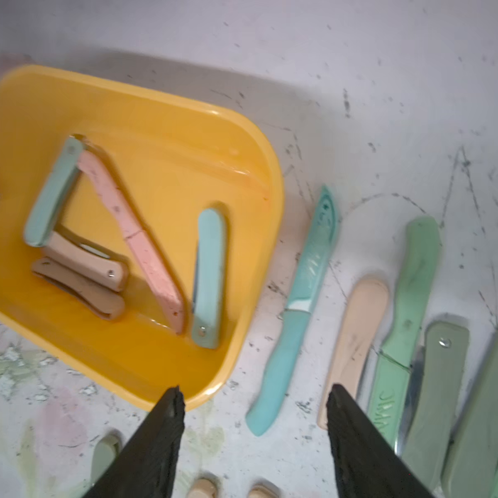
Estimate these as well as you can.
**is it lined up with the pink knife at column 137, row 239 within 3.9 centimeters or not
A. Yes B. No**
B

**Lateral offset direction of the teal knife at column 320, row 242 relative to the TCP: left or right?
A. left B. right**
B

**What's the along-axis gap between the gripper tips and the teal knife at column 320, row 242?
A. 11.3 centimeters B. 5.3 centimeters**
A

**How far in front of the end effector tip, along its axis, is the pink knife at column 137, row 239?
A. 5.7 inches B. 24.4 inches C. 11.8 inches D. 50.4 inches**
A

